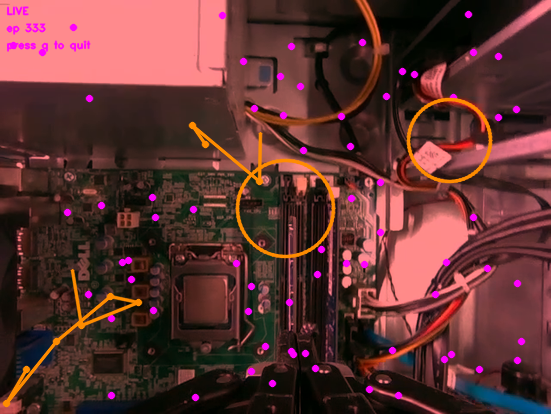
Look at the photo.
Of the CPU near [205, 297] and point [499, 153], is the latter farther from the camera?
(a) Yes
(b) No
(b) No
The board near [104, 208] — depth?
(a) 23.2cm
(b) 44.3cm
(a) 23.2cm
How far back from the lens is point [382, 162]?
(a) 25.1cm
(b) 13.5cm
(a) 25.1cm
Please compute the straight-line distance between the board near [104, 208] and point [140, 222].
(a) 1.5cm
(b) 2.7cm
(b) 2.7cm
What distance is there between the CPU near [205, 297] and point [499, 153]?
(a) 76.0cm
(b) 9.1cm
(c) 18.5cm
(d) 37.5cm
(c) 18.5cm
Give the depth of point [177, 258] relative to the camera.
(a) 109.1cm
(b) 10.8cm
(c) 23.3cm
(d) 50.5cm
(c) 23.3cm
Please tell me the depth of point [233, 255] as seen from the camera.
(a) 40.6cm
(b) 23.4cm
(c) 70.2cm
(b) 23.4cm
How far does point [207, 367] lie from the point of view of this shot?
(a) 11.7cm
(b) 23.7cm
(b) 23.7cm
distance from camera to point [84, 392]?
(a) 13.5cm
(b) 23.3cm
(b) 23.3cm
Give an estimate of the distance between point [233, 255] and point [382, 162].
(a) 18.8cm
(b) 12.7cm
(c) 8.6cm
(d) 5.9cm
(b) 12.7cm
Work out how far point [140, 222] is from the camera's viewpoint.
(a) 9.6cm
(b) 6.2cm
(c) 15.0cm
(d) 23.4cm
(d) 23.4cm
